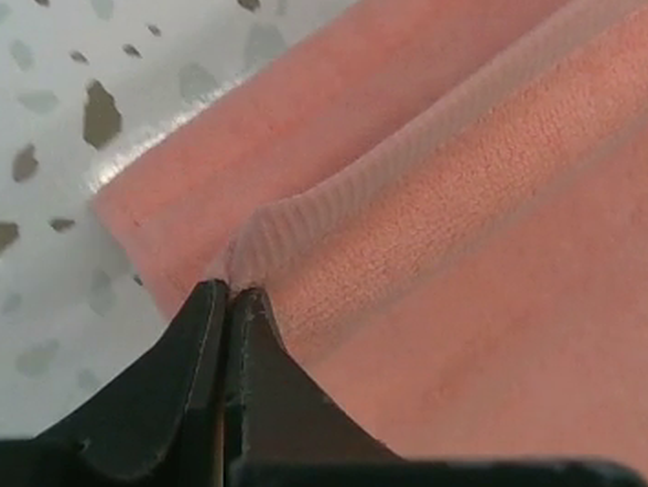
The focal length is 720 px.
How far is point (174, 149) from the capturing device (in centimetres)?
26.2

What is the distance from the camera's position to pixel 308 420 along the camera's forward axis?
0.270ft

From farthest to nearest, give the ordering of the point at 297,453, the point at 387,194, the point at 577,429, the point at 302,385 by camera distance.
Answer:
the point at 577,429 > the point at 387,194 > the point at 302,385 > the point at 297,453

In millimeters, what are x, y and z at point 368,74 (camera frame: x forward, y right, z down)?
(246, 15, -59)

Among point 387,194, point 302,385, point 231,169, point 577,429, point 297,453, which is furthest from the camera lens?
point 577,429

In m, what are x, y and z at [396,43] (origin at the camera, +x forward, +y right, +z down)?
(0.252, 0.026, -0.072)

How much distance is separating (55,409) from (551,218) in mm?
203

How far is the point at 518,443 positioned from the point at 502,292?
0.063 meters

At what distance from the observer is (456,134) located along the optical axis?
0.153 metres

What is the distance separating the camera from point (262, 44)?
27.2 cm

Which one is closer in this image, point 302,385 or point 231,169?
point 302,385

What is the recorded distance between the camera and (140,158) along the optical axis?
260 millimetres

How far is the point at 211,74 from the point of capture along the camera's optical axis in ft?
0.875

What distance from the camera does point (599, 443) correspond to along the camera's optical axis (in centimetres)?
31.2

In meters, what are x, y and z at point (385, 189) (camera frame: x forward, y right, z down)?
(0.147, 0.012, -0.011)

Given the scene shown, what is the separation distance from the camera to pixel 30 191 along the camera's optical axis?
251mm

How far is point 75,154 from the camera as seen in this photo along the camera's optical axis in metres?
0.255

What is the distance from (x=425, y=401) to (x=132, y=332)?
115mm

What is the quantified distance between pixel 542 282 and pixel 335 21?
0.134 metres

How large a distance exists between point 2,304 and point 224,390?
0.188m

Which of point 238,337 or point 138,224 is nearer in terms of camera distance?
point 238,337

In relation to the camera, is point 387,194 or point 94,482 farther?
point 387,194
